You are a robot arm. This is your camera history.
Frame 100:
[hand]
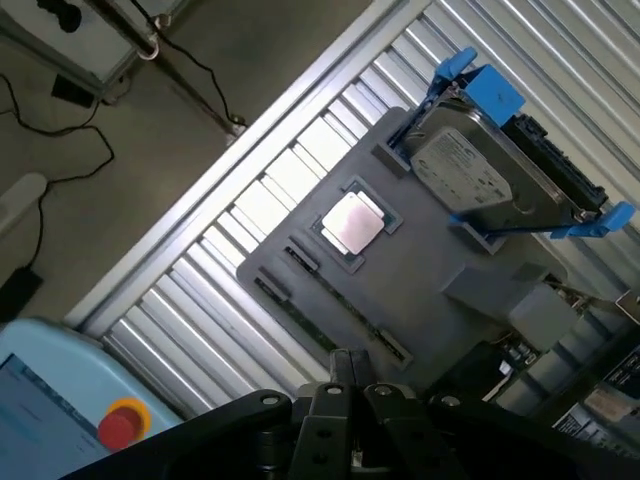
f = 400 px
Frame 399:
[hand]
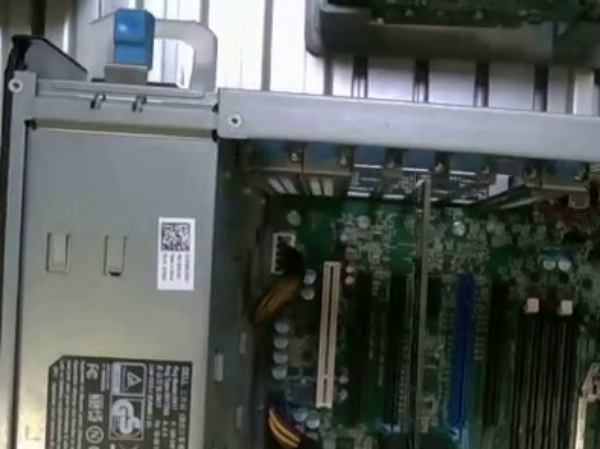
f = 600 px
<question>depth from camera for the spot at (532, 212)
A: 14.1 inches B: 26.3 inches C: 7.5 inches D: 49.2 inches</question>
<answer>A</answer>
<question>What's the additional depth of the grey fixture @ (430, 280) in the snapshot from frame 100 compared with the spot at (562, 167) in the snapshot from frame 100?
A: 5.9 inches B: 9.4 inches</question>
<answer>A</answer>
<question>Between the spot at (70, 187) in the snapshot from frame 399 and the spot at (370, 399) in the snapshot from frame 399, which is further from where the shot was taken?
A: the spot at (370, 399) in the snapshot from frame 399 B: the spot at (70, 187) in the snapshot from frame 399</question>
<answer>A</answer>
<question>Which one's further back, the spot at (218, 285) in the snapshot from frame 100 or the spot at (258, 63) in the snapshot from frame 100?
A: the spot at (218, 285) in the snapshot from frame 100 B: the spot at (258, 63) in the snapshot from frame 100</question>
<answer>B</answer>
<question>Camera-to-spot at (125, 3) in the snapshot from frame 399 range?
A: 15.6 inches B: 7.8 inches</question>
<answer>A</answer>
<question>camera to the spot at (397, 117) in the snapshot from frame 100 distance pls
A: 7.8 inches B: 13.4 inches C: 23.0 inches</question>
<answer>B</answer>
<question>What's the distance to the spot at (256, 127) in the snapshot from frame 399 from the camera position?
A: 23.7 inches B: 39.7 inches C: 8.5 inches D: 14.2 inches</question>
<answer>C</answer>
